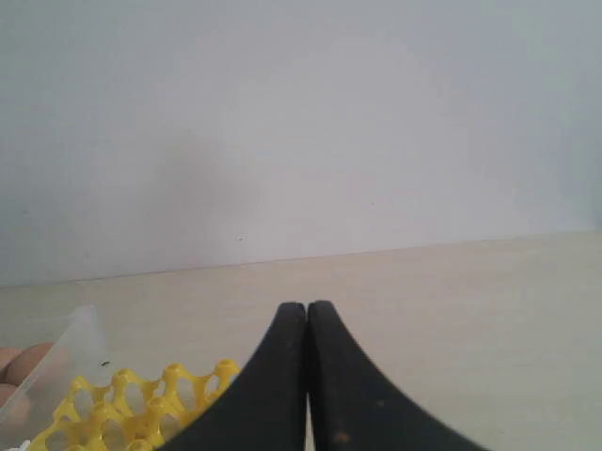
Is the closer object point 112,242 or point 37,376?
point 37,376

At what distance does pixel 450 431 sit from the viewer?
0.211 ft

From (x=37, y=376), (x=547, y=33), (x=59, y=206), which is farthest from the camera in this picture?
(x=59, y=206)

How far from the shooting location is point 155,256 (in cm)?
73.8

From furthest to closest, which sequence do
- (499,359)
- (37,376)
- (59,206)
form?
1. (59,206)
2. (499,359)
3. (37,376)

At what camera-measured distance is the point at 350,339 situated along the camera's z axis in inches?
3.76

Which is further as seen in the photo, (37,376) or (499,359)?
(499,359)

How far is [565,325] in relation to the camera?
0.510 meters

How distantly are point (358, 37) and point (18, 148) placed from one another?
0.511m

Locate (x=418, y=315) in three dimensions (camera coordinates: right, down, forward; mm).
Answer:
(140, 127, 551)

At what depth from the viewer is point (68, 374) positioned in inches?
18.16

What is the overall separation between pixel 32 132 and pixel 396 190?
1.755 feet

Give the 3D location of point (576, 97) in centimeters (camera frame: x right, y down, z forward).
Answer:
(38.3, -15.4, 64.9)

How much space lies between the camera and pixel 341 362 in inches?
3.38

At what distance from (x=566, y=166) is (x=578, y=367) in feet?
1.122

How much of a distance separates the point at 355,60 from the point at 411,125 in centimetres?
12.2

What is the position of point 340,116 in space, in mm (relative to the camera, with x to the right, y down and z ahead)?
(59, -131, 658)

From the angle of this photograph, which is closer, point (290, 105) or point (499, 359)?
point (499, 359)

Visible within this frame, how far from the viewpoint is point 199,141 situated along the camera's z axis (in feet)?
2.204

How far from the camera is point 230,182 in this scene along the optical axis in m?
0.694

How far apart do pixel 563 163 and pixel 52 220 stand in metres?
0.770

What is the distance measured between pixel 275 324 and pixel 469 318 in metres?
0.490

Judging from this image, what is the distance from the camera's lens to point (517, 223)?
71.6cm
